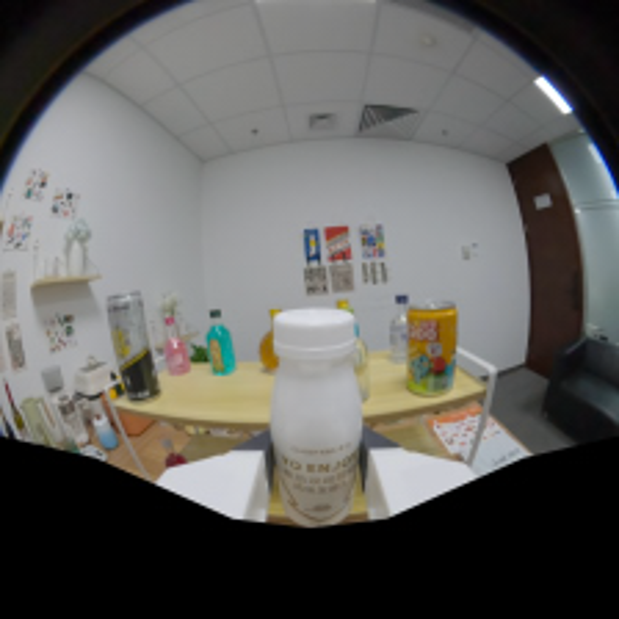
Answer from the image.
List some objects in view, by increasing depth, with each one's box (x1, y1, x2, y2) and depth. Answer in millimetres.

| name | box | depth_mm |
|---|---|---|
| yellow orange can | [406, 301, 459, 395] | 206 |
| black and silver can | [108, 290, 160, 401] | 228 |
| clear glass bottle | [390, 296, 409, 362] | 318 |
| teal bottle | [204, 310, 235, 376] | 340 |
| clear glass bottle | [260, 310, 282, 373] | 341 |
| pink bottle | [163, 315, 191, 376] | 348 |

